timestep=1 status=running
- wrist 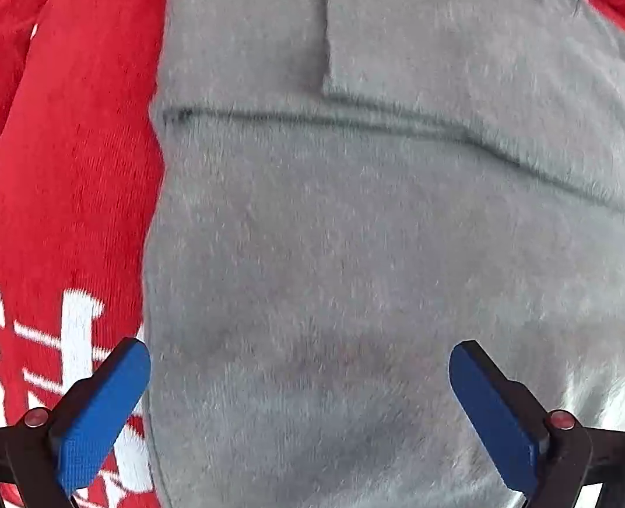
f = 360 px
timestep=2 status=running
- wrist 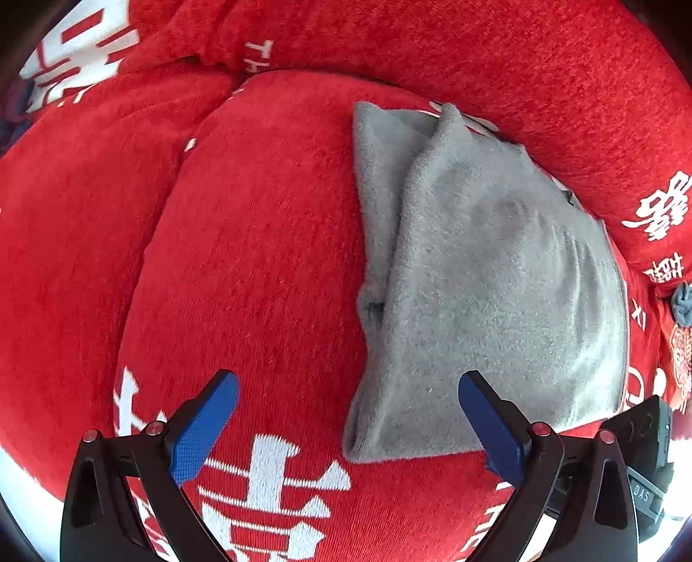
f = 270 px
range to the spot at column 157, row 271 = 5.9 in
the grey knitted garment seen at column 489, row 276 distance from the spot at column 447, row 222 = 1.9 in
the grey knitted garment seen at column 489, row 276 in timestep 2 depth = 6.8 in
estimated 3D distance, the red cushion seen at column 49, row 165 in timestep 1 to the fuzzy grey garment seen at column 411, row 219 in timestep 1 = 8.2 in
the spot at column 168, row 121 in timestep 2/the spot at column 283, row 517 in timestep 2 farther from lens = the spot at column 168, row 121 in timestep 2
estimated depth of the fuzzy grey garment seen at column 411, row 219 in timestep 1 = 6.9 in
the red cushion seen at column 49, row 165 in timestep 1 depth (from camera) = 6.7 in
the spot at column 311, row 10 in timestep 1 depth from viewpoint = 6.5 in
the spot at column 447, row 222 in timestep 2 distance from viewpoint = 7.0 in
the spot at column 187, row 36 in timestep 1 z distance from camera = 6.2 in
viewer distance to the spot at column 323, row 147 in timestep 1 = 6.6 in
